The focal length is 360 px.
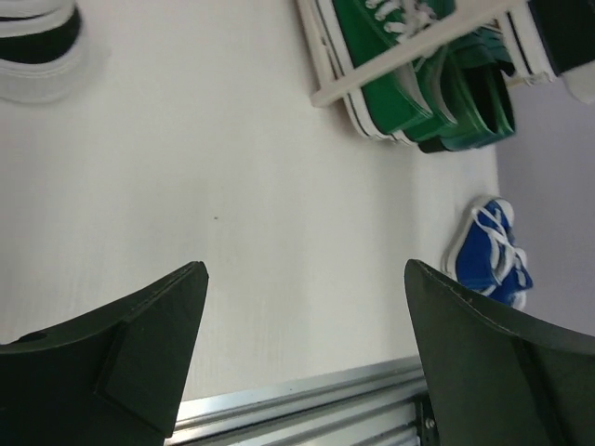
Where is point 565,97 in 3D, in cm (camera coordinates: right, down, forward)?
(53.3, -25.6, 72.5)

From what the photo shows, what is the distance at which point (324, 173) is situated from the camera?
0.42 meters

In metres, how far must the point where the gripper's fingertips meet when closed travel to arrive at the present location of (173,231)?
0.18

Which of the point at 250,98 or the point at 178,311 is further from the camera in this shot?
the point at 250,98

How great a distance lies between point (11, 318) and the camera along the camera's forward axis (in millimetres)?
226

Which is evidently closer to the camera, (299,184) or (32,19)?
(32,19)

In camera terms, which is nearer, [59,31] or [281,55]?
[59,31]

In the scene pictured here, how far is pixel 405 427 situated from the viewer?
46.3 centimetres

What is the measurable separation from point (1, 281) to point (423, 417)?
0.48 meters

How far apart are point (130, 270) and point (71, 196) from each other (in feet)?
0.22

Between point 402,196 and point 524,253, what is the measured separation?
0.35 metres

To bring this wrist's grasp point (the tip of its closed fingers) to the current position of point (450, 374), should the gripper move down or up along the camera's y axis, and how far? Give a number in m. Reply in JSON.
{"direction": "down", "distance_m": 0.024}

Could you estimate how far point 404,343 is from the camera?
48.4 centimetres

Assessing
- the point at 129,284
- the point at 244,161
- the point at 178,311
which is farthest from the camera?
the point at 244,161

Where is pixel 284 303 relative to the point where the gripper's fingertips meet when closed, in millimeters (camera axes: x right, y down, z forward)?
(-18, 61, 215)

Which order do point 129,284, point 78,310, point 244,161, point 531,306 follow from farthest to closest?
1. point 531,306
2. point 244,161
3. point 129,284
4. point 78,310

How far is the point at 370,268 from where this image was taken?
456 mm

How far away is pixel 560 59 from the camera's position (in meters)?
0.30

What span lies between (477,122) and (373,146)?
0.483 feet

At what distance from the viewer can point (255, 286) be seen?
344 mm

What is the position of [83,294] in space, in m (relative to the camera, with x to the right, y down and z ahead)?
(-0.154, 0.049, 0.252)

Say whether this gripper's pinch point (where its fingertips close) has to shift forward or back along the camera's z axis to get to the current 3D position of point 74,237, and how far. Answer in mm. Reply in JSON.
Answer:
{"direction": "forward", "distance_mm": 104}

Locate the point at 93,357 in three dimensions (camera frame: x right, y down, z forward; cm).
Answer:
(-4.2, 2.7, 7.2)

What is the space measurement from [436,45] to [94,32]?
11.09 inches

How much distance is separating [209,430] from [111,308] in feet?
0.83

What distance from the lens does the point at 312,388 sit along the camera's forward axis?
1.226 ft

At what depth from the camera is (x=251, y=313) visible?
0.34 m
